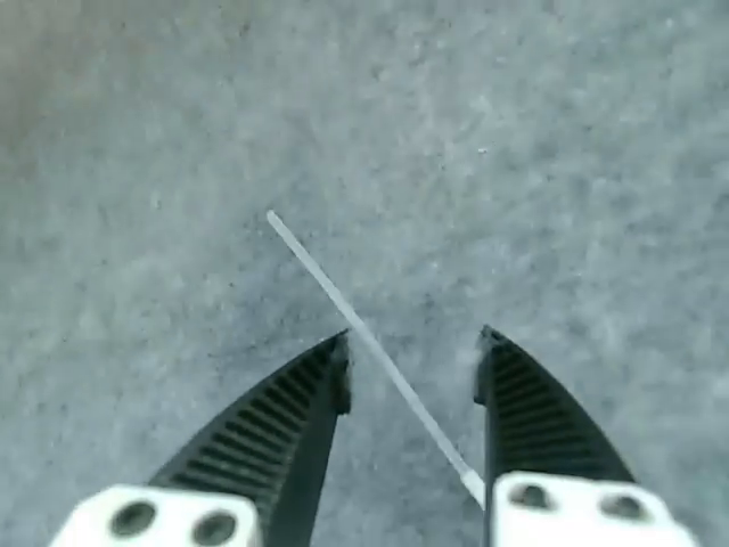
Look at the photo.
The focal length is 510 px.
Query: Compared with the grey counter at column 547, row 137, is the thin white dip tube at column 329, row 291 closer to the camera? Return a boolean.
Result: false
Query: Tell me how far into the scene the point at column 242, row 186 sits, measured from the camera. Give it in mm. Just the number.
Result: 203
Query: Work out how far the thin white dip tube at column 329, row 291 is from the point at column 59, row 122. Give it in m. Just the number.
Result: 0.20
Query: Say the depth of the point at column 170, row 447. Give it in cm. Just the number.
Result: 19
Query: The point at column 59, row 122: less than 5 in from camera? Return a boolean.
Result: false
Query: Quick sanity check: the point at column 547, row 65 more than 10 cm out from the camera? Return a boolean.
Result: true
